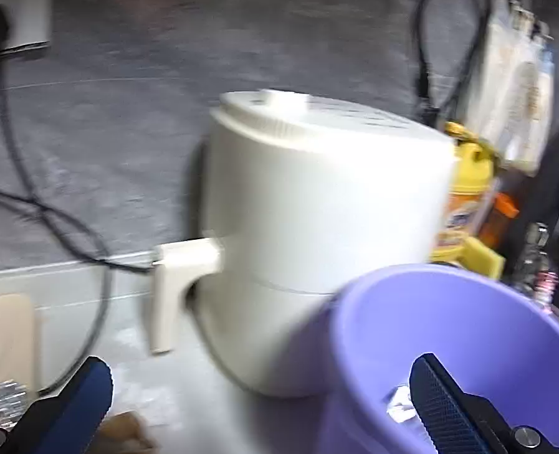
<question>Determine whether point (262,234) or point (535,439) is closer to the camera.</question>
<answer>point (535,439)</answer>
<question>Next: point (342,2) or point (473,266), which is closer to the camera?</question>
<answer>point (342,2)</answer>
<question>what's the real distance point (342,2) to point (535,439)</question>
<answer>roughly 49.0 cm</answer>
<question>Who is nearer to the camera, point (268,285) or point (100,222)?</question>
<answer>point (268,285)</answer>
